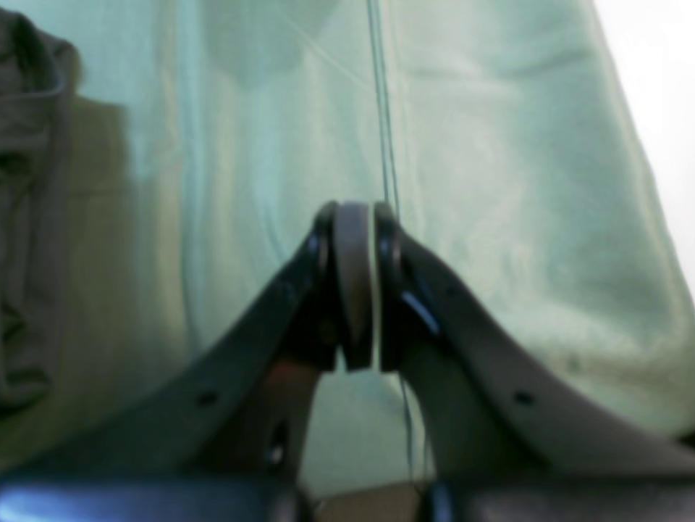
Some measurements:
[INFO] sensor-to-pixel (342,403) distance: 212 millimeters
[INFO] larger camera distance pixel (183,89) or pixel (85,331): Pixel (183,89)
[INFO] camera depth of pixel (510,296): 229 millimeters
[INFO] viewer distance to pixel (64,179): 239 millimeters
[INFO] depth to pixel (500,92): 271 millimeters
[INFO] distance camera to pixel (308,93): 265 millimeters
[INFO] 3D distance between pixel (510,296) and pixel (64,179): 270 millimeters
